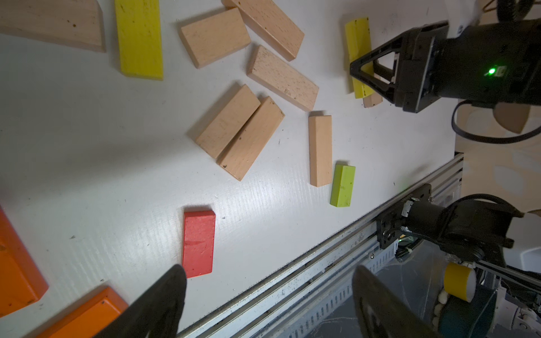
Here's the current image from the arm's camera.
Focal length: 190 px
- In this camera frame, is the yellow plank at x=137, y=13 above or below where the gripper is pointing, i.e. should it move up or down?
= up
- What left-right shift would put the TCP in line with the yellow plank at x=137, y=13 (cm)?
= left by 9.9
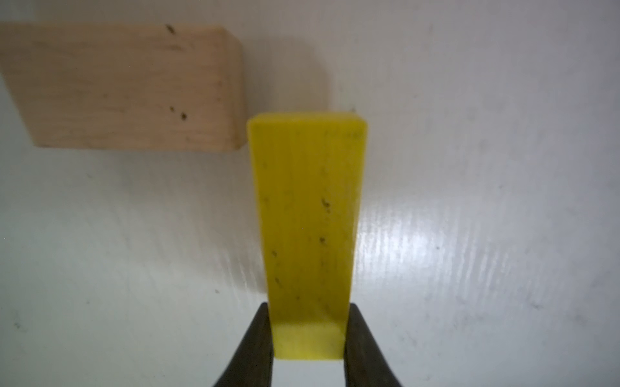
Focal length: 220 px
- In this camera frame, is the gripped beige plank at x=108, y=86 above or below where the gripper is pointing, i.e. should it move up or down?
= up
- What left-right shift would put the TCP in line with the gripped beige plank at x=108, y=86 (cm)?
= left by 5.5
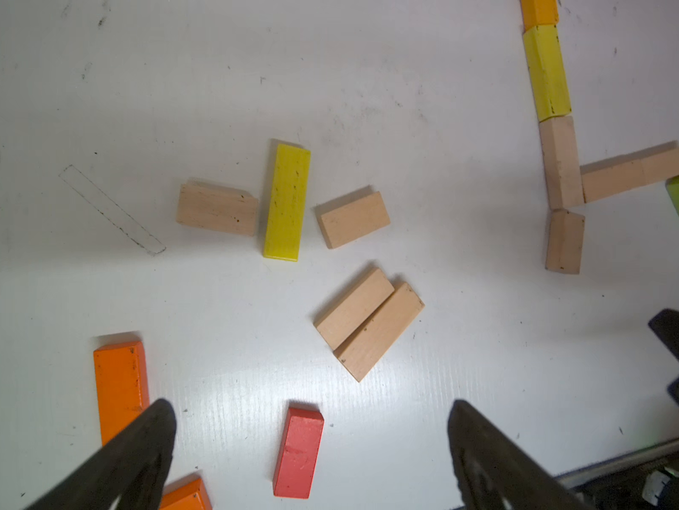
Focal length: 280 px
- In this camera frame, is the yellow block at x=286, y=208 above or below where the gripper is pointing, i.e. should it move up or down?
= up
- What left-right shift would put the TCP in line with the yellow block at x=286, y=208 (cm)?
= left by 2.0
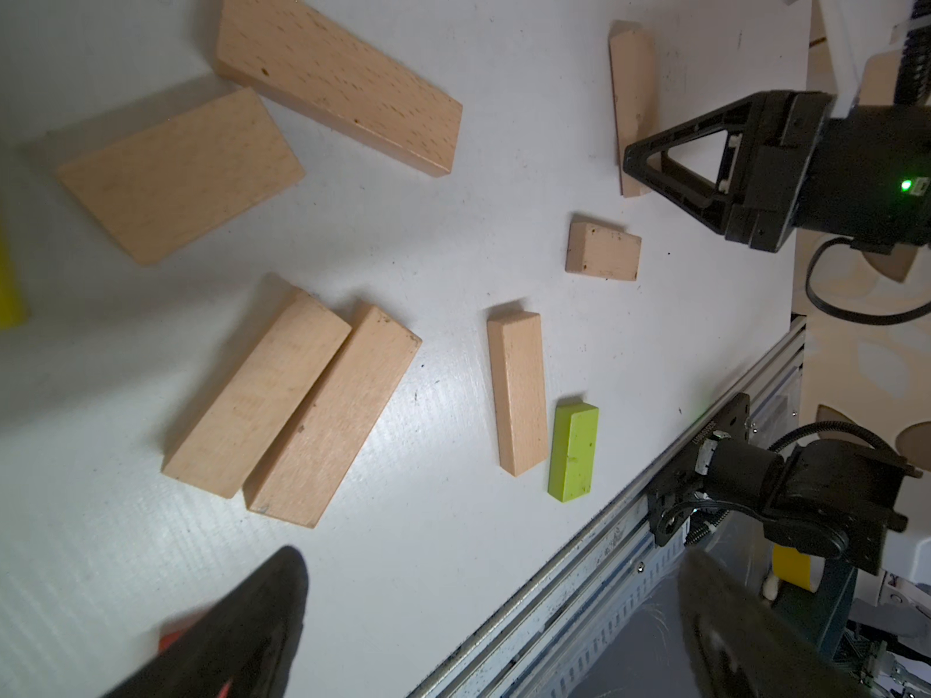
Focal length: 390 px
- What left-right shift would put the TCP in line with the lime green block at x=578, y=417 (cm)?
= right by 5.7
